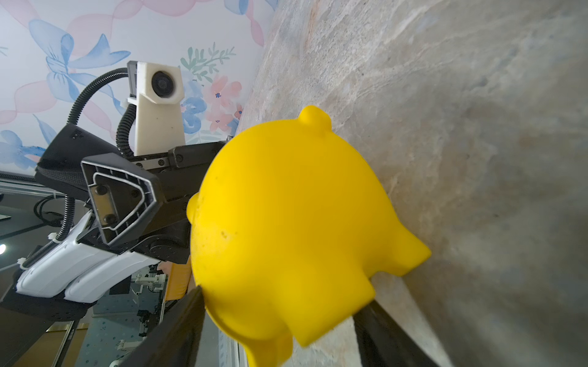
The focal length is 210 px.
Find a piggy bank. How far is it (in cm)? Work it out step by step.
Pixel: (278, 168)
Opposite edges: (223, 148), (345, 318)
Size in pixels = √((345 - 223)² + (318 - 148)²) = 209 px
Real size ≈ 7.7 cm
Depth = focal length · real size / size in pixels = 210 · 7.7 / 209 = 7.7 cm
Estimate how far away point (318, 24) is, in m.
0.233
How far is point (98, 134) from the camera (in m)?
0.509
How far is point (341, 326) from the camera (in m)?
0.137
